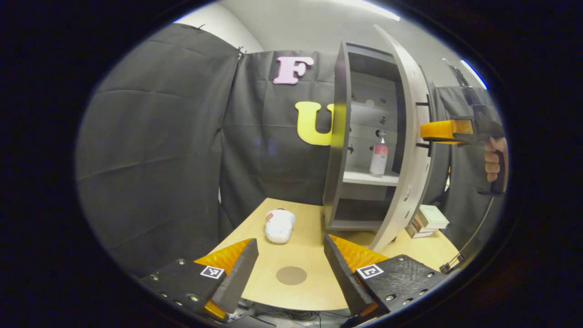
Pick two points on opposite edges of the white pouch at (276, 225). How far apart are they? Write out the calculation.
Physical size ≈ 11.8 cm
Edge pixels: (265, 225), (293, 227)
Apparent size = √((293 − 265)² + (227 − 225)²) = 28 px
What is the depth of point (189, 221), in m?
0.704
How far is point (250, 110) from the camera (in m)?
0.922
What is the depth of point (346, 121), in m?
0.423
